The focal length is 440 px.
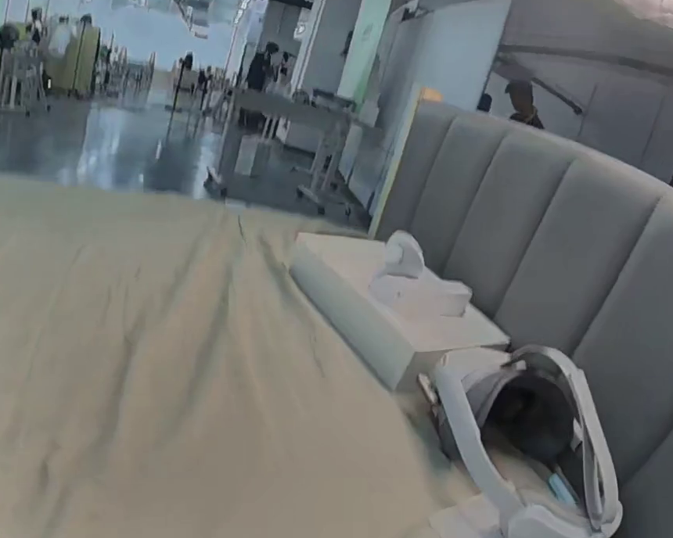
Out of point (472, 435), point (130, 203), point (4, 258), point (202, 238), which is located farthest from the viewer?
point (130, 203)

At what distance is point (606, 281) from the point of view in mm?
498

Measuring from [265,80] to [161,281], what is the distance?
21.367 feet

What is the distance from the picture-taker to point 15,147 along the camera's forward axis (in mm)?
3016

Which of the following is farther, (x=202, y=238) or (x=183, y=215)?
(x=183, y=215)

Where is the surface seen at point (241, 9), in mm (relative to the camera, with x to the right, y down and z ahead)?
(-1140, -3969, 6057)

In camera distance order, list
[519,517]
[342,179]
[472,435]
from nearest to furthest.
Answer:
[519,517] → [472,435] → [342,179]

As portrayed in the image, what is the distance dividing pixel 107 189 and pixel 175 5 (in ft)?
20.844

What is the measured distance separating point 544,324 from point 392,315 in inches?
8.56

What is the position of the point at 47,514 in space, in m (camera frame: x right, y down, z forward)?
(-0.182, 0.154, 0.211)

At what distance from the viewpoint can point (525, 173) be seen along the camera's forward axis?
25.99 inches

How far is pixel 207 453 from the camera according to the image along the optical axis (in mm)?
318

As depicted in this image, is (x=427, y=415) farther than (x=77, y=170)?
No

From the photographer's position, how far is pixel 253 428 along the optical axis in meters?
0.365

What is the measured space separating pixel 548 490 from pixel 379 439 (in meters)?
0.232

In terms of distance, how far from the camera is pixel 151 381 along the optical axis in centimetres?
36.8

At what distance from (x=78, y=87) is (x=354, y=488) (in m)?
6.853

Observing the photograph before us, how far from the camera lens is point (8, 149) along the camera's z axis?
2.928 metres

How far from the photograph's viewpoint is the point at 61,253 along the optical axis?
0.526m

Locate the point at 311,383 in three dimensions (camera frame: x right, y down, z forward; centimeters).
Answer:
(-2.4, 11.9, 45.9)

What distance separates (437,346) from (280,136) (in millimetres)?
6060

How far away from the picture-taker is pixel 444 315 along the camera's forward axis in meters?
0.626

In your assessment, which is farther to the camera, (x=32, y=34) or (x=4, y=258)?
(x=32, y=34)
